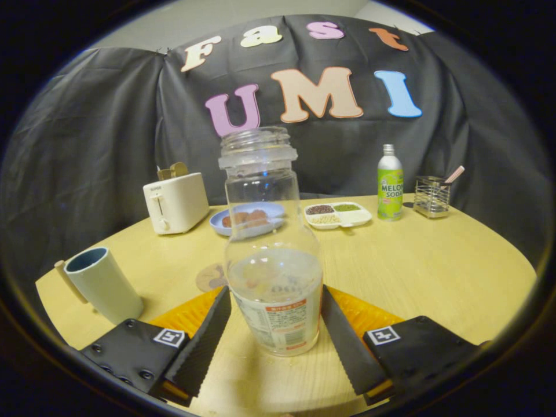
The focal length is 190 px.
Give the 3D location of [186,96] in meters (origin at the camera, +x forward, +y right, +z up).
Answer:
(0.859, -0.557, 0.790)

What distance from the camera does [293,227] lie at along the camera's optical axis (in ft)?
0.33

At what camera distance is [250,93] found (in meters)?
0.74

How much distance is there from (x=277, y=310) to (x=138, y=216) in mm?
1077

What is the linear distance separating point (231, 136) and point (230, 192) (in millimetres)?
33

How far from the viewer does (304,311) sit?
3.90 inches

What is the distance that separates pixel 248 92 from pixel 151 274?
2.980ft

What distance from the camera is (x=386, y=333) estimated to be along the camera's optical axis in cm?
5.8

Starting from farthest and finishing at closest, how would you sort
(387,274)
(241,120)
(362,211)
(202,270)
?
(241,120), (362,211), (202,270), (387,274)

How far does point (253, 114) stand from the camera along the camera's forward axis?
771mm

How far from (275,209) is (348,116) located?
0.76 m

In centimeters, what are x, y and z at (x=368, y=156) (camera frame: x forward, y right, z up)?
(67.8, 36.0, 24.5)

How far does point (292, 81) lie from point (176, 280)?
2.982 ft

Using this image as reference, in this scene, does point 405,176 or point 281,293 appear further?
point 405,176

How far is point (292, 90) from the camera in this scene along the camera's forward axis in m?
0.68

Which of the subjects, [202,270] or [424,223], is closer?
[202,270]

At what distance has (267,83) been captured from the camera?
2.284 ft

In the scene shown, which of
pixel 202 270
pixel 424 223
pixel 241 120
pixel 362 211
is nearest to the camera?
pixel 202 270

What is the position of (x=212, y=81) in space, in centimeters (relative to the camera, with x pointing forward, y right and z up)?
(77.6, -35.9, 80.9)

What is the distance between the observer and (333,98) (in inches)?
25.35

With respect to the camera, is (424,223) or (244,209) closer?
(244,209)

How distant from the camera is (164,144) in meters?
1.00

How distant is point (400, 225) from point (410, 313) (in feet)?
0.89
